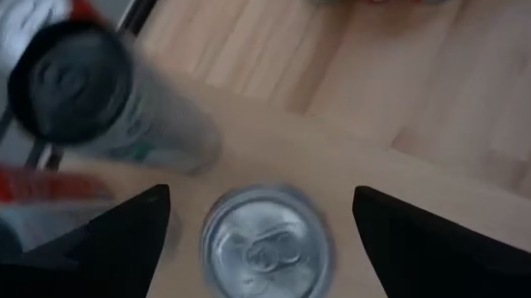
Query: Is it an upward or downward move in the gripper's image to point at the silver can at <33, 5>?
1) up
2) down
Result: 1
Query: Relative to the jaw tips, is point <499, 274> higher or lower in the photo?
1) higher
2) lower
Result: 2
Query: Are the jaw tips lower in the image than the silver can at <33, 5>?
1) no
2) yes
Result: 2
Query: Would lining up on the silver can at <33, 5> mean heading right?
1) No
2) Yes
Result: 1
